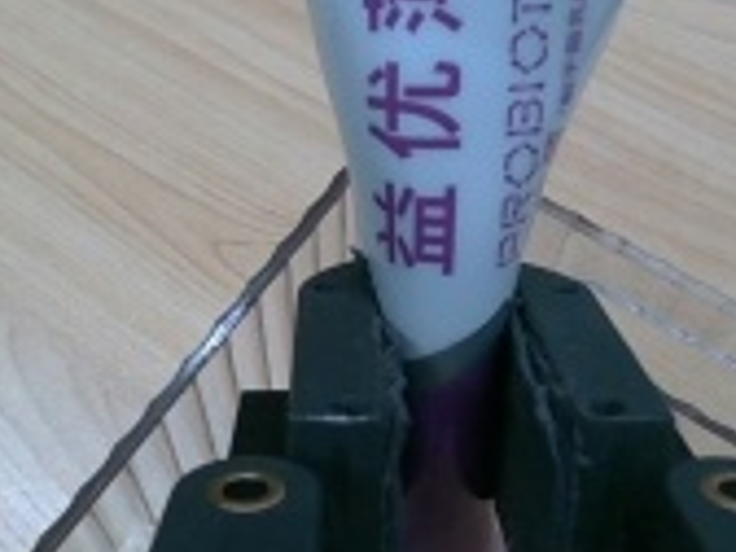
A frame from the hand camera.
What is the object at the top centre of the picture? It is a white tube with purple Chinese characters and lettering on it.
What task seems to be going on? The gripper seems to be picking up or putting down an item at a clear ribbed container.
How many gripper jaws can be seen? Two jaws.
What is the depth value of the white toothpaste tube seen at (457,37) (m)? 0.071 meters
